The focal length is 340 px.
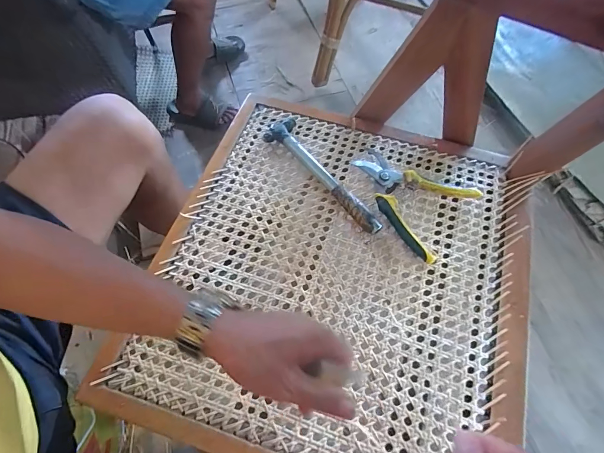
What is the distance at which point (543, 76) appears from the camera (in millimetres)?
1140

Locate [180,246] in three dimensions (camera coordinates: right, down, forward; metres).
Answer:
(-0.164, 0.028, 0.453)

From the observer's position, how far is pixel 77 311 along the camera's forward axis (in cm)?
28.6

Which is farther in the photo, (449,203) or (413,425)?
(449,203)

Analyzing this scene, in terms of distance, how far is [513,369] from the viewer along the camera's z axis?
39.2 centimetres

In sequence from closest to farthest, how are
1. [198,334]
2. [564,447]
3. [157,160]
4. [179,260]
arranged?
[198,334] < [179,260] < [157,160] < [564,447]

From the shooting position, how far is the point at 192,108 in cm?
110.3

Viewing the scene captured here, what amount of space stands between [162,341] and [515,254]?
0.467 m

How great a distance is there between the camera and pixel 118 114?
471 mm

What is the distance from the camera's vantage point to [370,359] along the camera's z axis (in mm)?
395

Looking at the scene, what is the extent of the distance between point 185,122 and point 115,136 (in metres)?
0.736

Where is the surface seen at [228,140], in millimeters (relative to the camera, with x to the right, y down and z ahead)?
(-116, -135, 531)

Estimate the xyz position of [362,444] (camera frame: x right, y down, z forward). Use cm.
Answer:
(6.5, 23.2, 35.7)

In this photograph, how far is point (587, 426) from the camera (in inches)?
29.68

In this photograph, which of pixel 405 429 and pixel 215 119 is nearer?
pixel 405 429

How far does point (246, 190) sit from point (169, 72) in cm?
102.6

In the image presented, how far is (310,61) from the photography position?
1.228 m

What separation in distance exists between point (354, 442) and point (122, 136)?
488 mm

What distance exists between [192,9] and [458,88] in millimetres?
656

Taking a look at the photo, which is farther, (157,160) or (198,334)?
(157,160)

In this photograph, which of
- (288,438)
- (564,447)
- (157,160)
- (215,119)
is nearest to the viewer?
(288,438)

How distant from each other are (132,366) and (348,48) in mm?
1312

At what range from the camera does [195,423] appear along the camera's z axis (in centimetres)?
36.3
